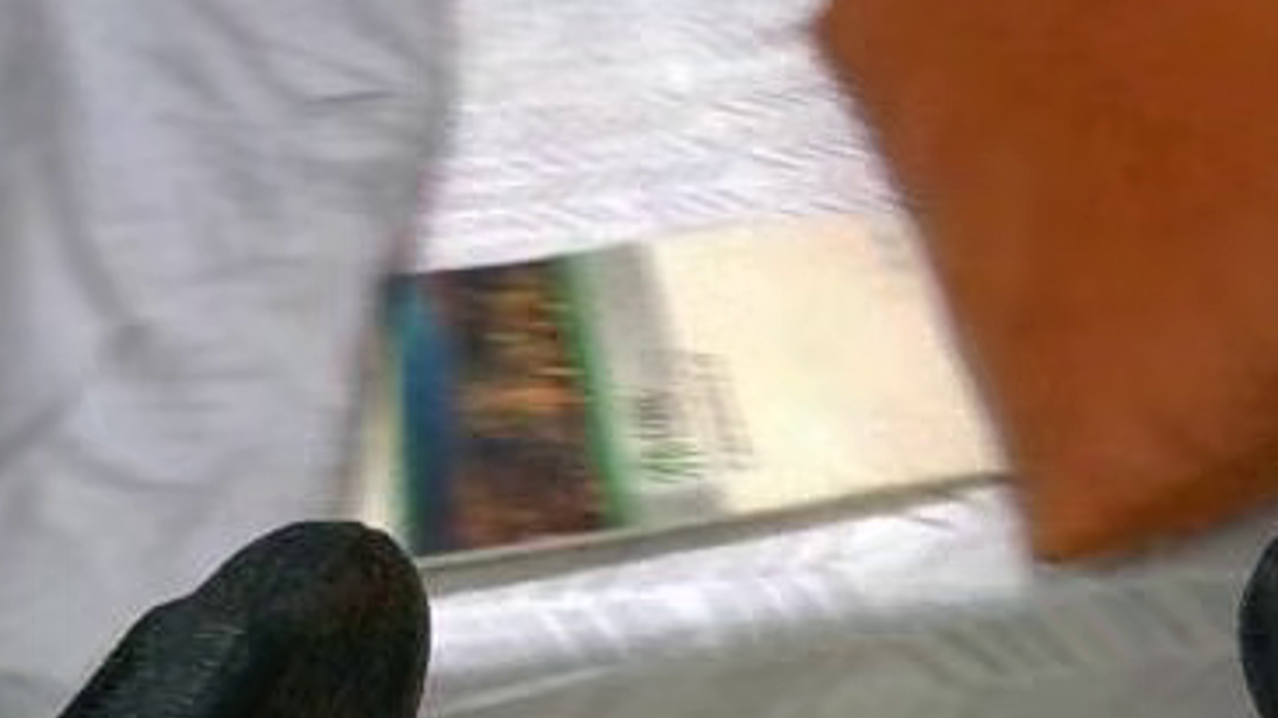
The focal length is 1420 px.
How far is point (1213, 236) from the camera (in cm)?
48.3
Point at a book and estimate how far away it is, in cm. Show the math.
Location: (733, 373)
Opposite edges: (364, 429), (950, 343)
Apparent size = √((950 − 364)² + (429 − 343)²) = 592 px
Actual size ≈ 24.6 cm
Depth = focal length × actual size / apparent size = 1420 × 24.6 / 592 = 59.0 cm
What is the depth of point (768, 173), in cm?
74.4
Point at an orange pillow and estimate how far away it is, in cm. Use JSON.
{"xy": [1262, 197], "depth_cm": 47.9}
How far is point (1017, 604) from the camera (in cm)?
52.3
